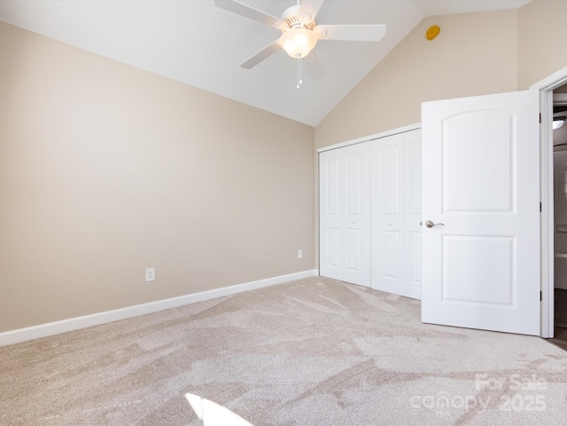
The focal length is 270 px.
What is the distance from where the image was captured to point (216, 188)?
3.16m

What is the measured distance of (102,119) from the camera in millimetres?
2398

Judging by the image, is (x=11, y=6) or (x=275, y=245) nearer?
(x=11, y=6)

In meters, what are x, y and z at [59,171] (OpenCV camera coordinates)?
(-1.85, -0.34, 2.21)

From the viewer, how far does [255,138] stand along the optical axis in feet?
11.6

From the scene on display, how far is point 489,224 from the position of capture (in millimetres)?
2240

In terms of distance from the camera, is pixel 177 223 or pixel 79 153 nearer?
pixel 79 153

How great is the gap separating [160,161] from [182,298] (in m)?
1.45

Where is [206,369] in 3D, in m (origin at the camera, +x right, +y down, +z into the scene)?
(-0.48, 0.98, 1.67)

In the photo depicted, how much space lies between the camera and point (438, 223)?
7.82 feet

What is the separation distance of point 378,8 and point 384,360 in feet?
10.8

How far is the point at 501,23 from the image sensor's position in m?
2.58

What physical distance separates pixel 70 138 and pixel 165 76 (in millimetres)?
1085

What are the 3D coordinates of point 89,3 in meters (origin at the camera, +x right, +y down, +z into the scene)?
(-1.48, -1.60, 2.04)

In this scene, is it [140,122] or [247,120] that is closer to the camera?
[140,122]

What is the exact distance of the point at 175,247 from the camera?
2.85 metres

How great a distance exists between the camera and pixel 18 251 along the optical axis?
6.71 feet

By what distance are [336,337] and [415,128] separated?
2.46 metres

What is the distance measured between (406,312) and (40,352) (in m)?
3.02

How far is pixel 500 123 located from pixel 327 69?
1.96 meters

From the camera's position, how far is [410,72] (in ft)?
10.5
